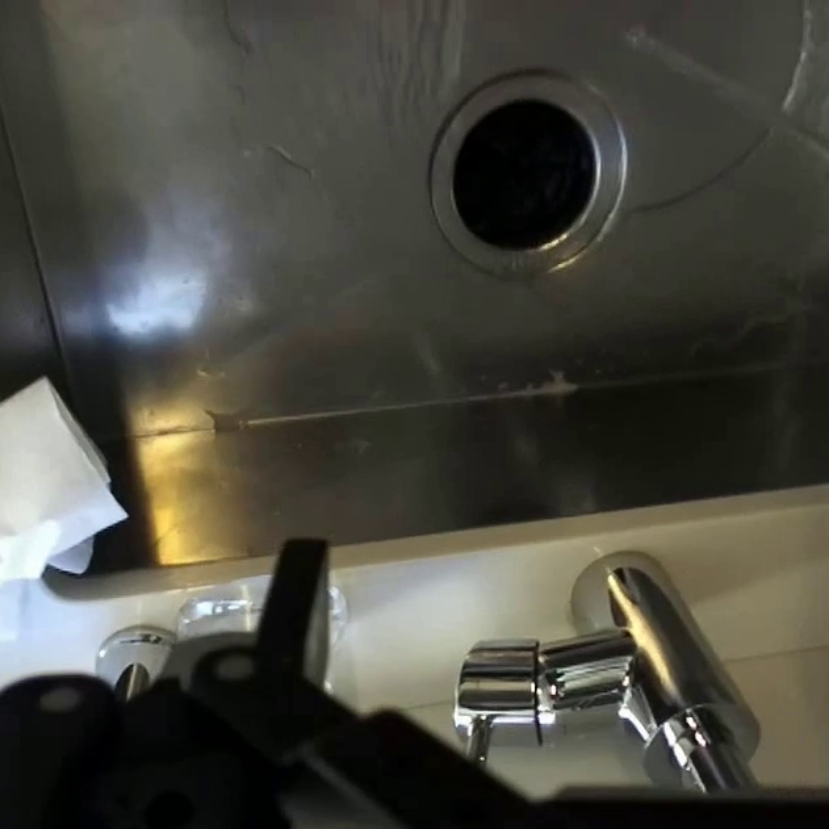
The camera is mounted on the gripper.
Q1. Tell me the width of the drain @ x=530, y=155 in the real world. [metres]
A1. 0.116

